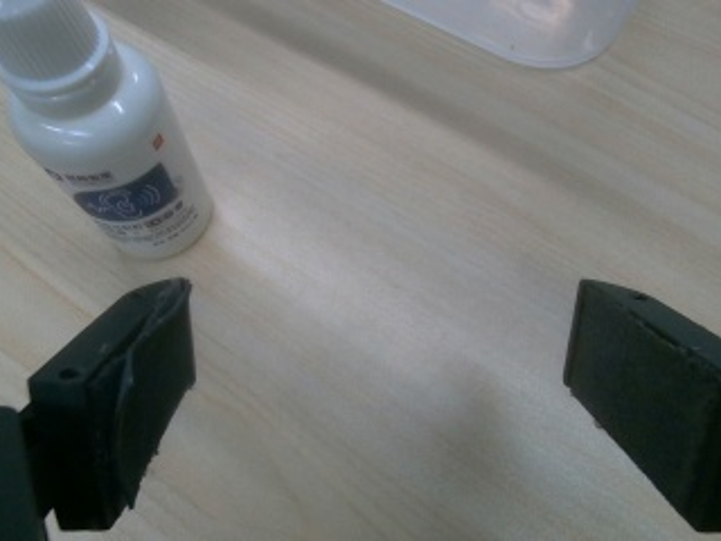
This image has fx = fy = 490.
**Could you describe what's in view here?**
A small white plastic bottle with a ribbed cap and a dark blue patch on its label stands on a pale wood-grain surface at the upper left. Two dark gripper jaws reach in from the left and right sides with nothing between them. Part of a translucent, pale container shows at the top edge.

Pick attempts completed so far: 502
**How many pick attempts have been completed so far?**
502 pick attempts

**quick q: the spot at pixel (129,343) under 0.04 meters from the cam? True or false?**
False

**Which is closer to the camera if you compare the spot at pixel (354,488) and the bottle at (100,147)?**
Between the spot at pixel (354,488) and the bottle at (100,147), the lens is nearest to the bottle at (100,147).

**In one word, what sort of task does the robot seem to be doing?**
Grasping

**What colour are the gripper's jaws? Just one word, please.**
Black

